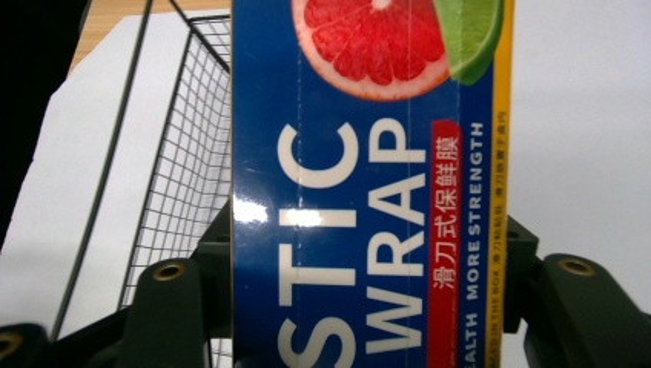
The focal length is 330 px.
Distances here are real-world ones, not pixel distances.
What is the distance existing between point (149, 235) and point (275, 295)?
0.295 m

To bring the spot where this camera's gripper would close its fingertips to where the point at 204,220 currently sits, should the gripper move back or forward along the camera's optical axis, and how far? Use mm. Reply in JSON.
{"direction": "forward", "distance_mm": 191}

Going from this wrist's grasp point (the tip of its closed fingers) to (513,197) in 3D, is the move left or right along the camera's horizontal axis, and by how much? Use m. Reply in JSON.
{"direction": "right", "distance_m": 0.134}

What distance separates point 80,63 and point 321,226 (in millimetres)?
461

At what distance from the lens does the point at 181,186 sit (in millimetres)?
318

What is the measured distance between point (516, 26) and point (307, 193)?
1.019ft

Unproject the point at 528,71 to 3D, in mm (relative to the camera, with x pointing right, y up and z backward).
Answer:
(168, 93, -273)

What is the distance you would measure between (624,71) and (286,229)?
32.4 centimetres

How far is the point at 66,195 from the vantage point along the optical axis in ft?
1.125

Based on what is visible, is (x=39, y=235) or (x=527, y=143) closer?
(x=527, y=143)

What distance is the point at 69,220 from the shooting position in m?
0.334

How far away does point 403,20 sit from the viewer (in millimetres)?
57

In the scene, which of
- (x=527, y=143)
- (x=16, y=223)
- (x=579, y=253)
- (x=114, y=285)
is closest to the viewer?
(x=579, y=253)

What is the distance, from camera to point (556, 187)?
0.812 ft

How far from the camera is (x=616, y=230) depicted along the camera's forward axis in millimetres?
233

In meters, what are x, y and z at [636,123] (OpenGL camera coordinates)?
(0.232, 0.045, -0.247)

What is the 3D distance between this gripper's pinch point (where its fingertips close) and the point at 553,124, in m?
0.230

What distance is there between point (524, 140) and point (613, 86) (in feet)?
0.257

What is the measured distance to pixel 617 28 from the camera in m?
0.266

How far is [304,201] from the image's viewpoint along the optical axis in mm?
60

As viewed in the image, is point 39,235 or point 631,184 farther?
point 39,235

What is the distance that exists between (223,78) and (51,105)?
0.708 ft

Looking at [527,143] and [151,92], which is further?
[151,92]

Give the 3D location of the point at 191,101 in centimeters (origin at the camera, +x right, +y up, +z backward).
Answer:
(-13.7, 8.4, -34.2)

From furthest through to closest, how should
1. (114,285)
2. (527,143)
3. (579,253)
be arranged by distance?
(114,285) → (527,143) → (579,253)

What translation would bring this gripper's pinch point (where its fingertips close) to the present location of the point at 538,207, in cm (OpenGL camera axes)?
(15.0, -1.1, -13.4)

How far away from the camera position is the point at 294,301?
0.202 ft
